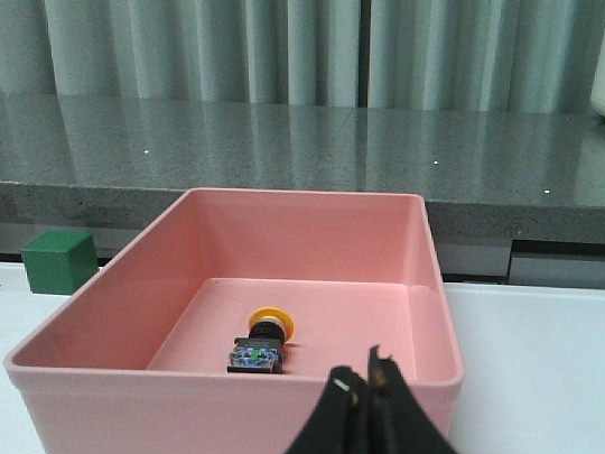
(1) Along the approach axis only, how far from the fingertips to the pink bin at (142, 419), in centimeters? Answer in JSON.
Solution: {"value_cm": 14.5}
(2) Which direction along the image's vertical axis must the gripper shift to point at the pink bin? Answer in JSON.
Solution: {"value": "down"}
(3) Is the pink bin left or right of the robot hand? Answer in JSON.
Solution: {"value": "left"}
